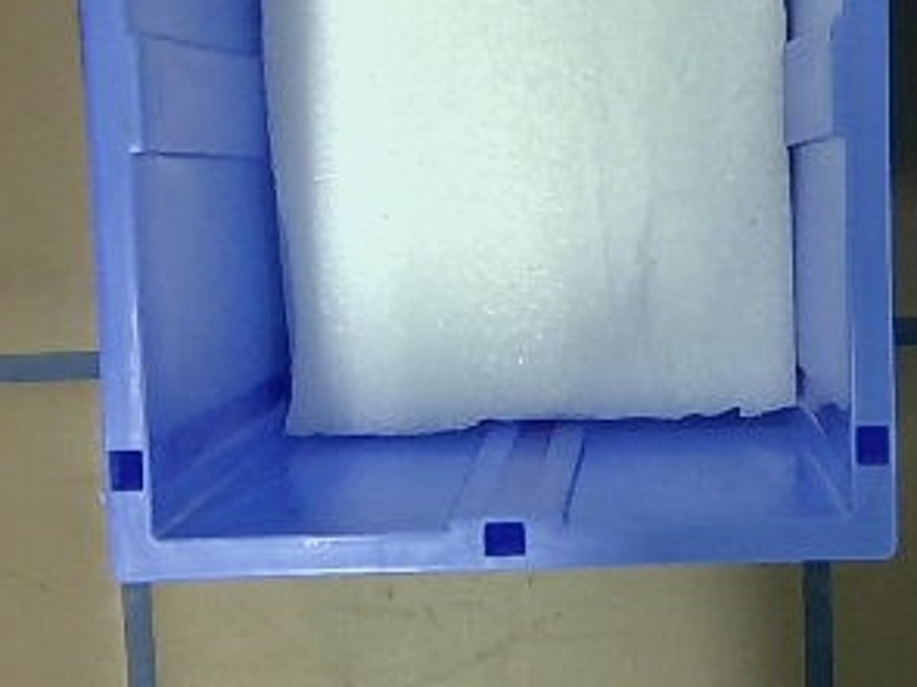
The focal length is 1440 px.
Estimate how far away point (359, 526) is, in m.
0.378
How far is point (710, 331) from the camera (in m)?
0.475
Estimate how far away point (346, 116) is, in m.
0.465
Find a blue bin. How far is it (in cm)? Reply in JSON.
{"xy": [216, 495], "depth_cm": 40.5}
